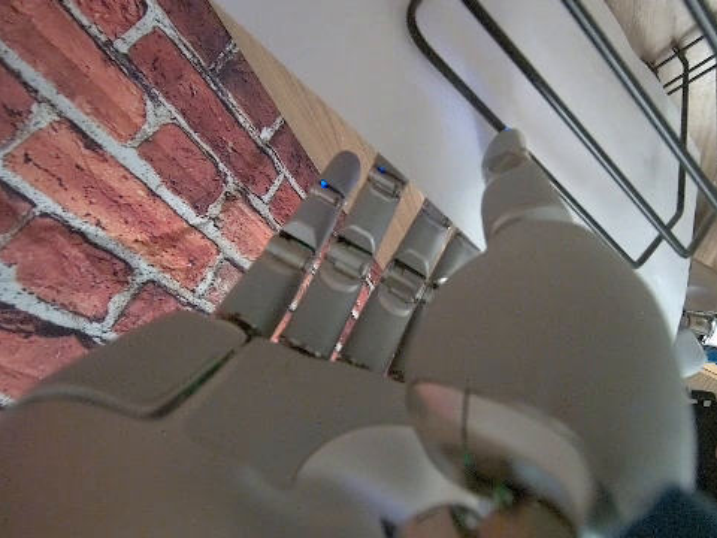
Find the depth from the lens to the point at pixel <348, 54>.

11.9 cm.

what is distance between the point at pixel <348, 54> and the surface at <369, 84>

1.1 cm.

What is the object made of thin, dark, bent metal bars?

A wire rack

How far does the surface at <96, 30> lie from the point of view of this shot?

34.2 cm.

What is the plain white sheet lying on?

A wooden surface

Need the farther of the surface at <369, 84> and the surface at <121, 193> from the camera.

The surface at <121, 193>.

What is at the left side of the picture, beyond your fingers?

A red brick-patterned surface

